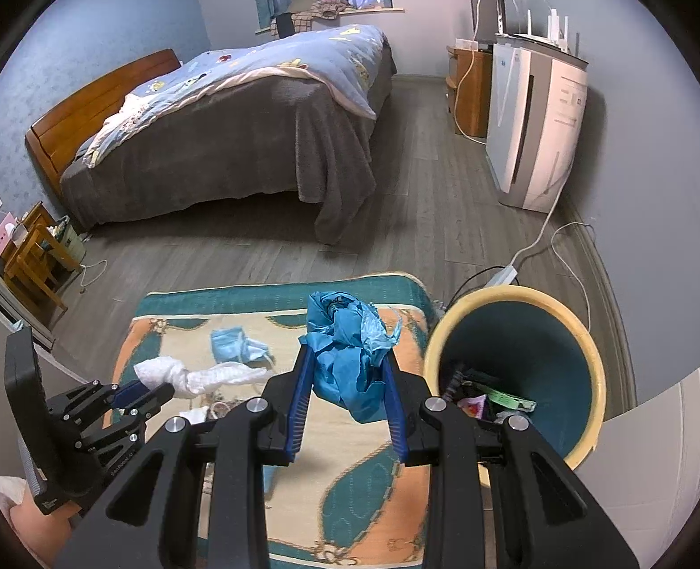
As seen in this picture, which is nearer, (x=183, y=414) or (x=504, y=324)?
(x=183, y=414)

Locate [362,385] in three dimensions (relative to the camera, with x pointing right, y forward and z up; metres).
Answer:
(0.005, 0.107, -0.041)

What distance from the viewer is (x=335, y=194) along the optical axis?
718mm

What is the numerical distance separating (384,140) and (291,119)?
2.656 feet

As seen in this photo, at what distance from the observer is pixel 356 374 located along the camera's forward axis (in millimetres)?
105

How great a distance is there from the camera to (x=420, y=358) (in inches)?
12.42

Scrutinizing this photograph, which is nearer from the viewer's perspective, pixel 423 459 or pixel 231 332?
pixel 423 459

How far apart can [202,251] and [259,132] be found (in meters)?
0.476

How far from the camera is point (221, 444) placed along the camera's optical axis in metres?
0.057

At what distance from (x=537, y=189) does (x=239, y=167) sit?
0.975 meters

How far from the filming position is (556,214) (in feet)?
2.564

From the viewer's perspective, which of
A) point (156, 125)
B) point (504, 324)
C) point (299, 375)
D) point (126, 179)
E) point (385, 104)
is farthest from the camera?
point (385, 104)

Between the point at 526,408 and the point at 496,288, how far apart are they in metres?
0.221

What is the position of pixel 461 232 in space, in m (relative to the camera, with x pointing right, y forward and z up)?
(0.340, 0.776, 0.159)

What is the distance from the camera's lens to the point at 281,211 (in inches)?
36.72

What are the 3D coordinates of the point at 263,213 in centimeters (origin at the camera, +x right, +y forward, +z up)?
(-31.5, 94.5, 26.0)

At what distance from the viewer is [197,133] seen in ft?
2.135

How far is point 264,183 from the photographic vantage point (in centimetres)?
73.2

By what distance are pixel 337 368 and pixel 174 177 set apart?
101.4 centimetres

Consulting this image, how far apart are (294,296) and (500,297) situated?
28.6cm

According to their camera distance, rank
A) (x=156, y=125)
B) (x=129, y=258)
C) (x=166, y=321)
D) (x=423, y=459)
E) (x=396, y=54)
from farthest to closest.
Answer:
1. (x=396, y=54)
2. (x=129, y=258)
3. (x=156, y=125)
4. (x=166, y=321)
5. (x=423, y=459)

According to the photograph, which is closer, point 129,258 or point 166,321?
point 166,321

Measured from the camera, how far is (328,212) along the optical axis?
29.68 inches
